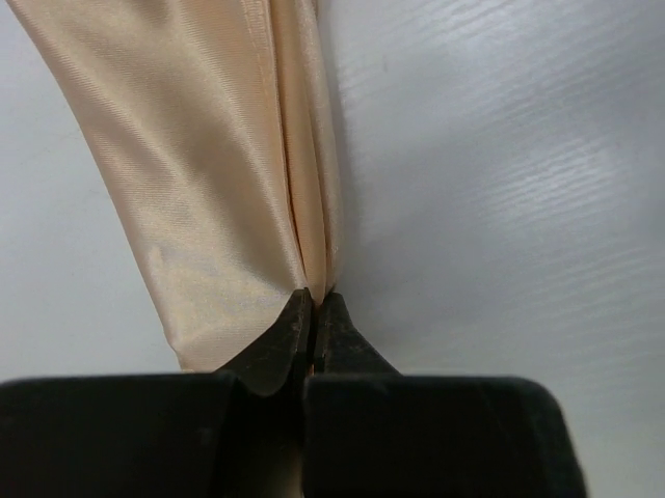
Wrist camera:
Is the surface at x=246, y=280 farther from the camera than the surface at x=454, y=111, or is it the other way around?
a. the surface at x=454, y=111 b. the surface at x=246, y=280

b. the surface at x=246, y=280

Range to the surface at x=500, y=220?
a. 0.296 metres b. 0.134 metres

b. 0.134 metres

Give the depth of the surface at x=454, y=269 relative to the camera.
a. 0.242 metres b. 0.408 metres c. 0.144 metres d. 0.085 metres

c. 0.144 metres

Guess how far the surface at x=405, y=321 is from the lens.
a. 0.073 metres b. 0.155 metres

b. 0.155 metres

